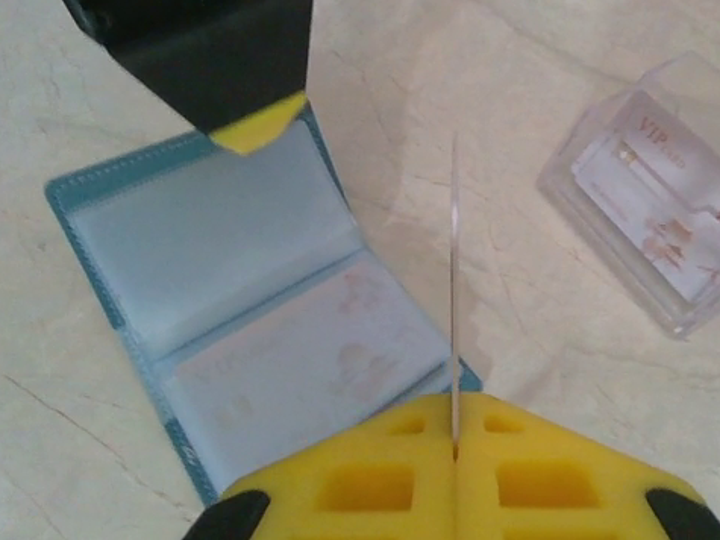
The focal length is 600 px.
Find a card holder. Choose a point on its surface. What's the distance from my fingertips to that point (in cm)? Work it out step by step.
Where the fingertips would meet: pixel (455, 427), depth: about 9.3 cm
Card holder: pixel (269, 332), depth: about 22.8 cm
Ahead = object depth - fingertip depth = 22.8 - 9.3 = 13.5 cm
Right of the fingertips: about -7.0 cm
Down from the fingertips: about 1.5 cm
Total distance = sqrt(ahead^2 + right^2 + down^2) = sqrt(13.5^2 + (-7.0)^2 + 1.5^2) = 15.3 cm
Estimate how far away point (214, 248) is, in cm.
23.3
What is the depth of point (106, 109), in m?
0.305
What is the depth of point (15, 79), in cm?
30.9
